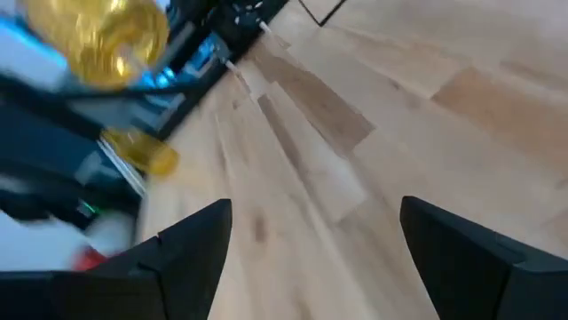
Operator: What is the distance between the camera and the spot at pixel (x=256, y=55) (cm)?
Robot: ~56.4 cm
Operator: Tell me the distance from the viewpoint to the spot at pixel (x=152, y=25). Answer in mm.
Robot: ~168 mm
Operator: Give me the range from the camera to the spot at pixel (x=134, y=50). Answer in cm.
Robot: ~16.7 cm
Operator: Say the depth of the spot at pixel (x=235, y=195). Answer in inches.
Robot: ~14.2 in
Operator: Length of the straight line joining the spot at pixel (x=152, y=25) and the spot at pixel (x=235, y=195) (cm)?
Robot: ~22.9 cm
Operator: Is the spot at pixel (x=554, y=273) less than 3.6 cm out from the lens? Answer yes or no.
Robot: No
